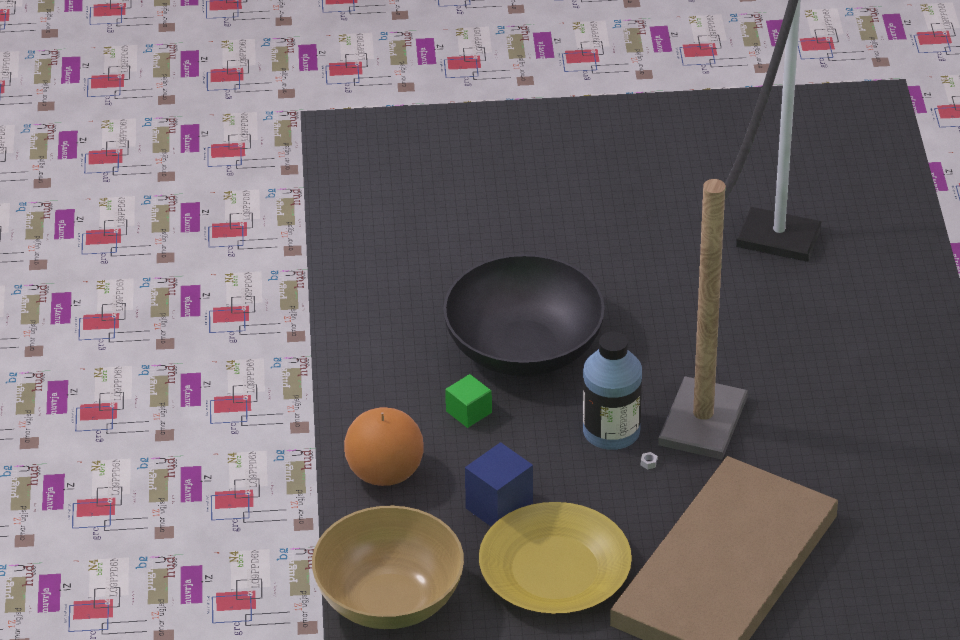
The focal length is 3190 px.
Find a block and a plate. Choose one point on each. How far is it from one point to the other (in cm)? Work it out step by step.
Block: pixel (498, 484), depth ≈ 327.7 cm
Plate: pixel (555, 557), depth ≈ 327.7 cm
Gap across the image ≈ 9.5 cm
Depth gap = 327.7 − 327.7 = 0.0 cm
Distance = √(gap across the image² + depth gap²) = √(9.5² + 0.0²) = 9.5 cm
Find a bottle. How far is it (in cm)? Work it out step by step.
Location: (612, 394)
Edges: (583, 391), (641, 391)
Span in pixels = 641 − 583 = 58 px
Physical span ≈ 6.1 cm
Distance from the camera = focal length × physical span ÷ span in pixels = 3190 × 6.1 ÷ 58 = 335.5 cm
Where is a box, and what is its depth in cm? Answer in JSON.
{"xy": [725, 558], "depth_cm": 324.4}
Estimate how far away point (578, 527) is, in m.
3.300
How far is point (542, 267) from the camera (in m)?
3.551
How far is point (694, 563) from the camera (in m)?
3.239
